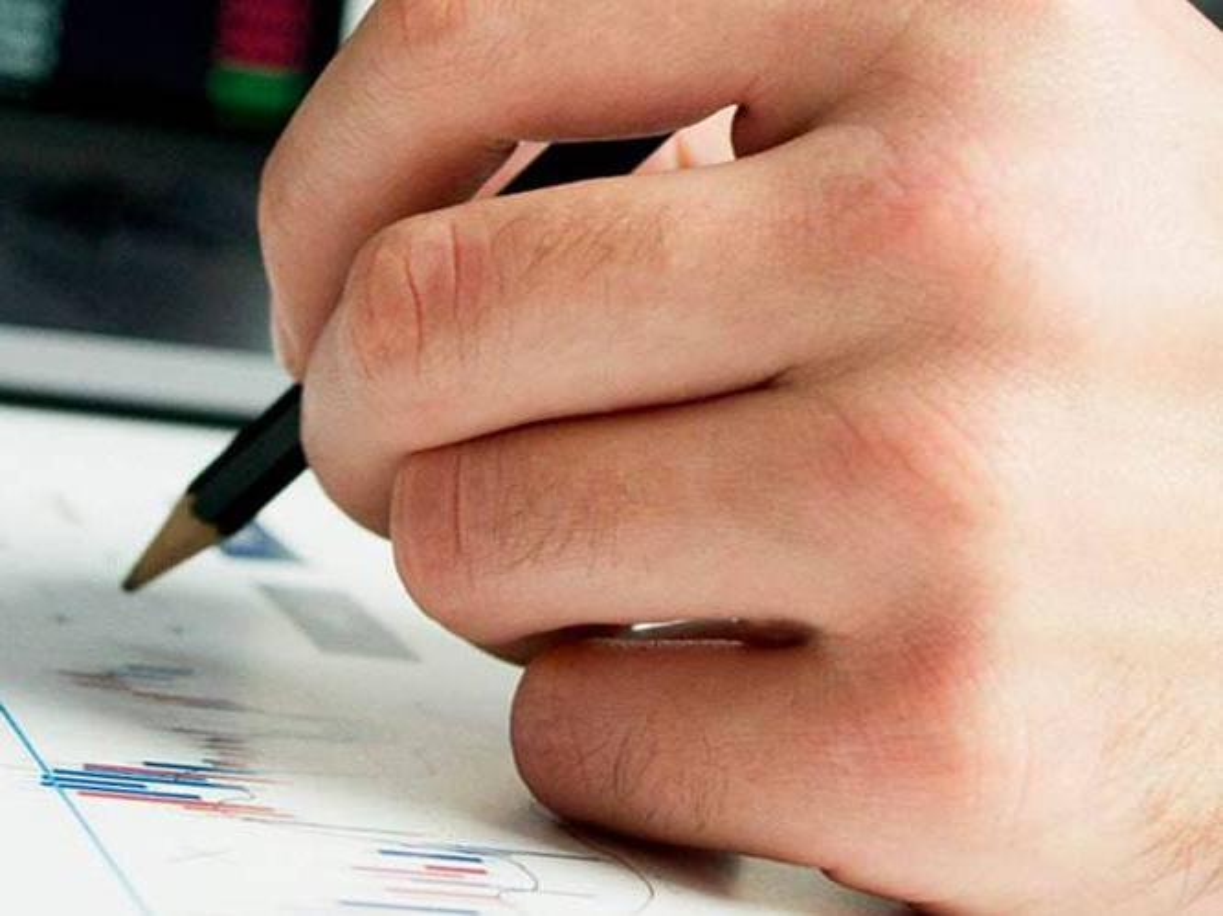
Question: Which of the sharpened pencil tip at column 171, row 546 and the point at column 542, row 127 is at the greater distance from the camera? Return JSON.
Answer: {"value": "sharpened pencil tip at column 171, row 546"}

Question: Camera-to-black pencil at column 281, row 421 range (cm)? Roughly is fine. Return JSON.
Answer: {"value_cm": 38}

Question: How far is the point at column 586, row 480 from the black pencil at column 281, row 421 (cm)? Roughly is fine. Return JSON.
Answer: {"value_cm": 7}

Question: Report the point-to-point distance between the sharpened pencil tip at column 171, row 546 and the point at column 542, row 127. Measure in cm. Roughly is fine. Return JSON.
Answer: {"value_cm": 9}

